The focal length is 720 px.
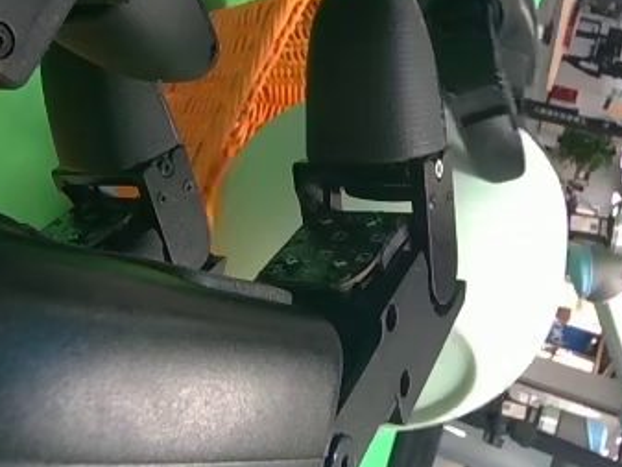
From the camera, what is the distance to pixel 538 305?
13.57 inches

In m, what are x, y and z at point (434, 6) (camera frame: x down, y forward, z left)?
(-0.103, 0.314, -0.056)

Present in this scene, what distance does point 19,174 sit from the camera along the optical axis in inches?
14.83

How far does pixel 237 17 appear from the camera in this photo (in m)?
0.472

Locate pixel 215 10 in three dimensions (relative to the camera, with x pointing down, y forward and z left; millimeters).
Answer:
(-162, 510, 69)

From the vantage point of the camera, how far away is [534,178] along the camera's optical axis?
34.0 cm

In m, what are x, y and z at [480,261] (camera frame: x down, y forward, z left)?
(0.012, 0.319, -0.076)

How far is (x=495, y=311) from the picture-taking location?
331 mm

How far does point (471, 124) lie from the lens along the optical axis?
0.309 metres

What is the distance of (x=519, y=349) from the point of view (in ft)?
1.143

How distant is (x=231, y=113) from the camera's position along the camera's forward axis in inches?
15.54

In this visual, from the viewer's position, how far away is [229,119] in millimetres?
392
